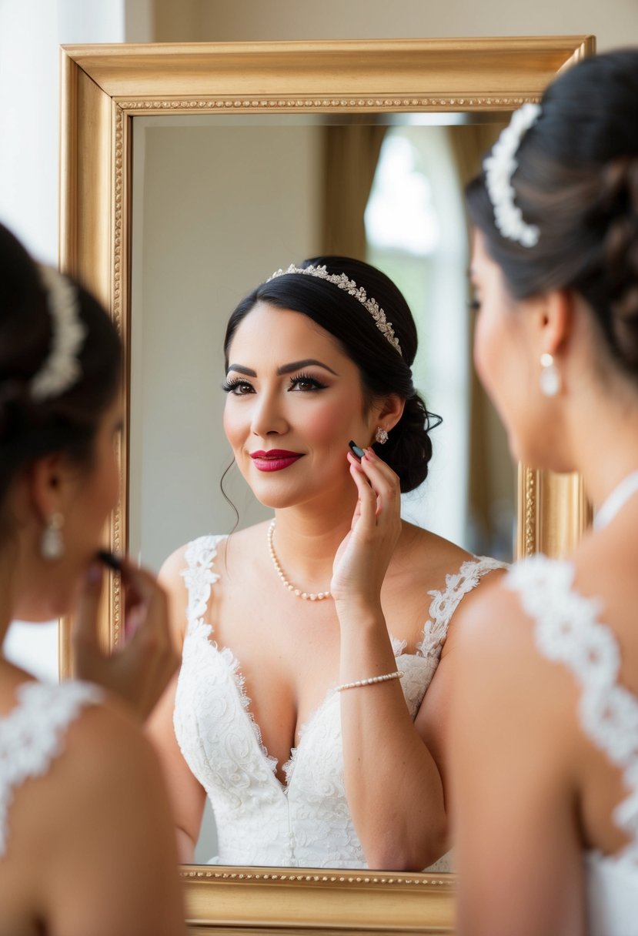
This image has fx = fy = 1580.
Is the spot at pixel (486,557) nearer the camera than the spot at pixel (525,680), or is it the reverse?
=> The spot at pixel (525,680).
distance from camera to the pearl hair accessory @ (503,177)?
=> Approximately 1.24 m.
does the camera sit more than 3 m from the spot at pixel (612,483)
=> Nope.
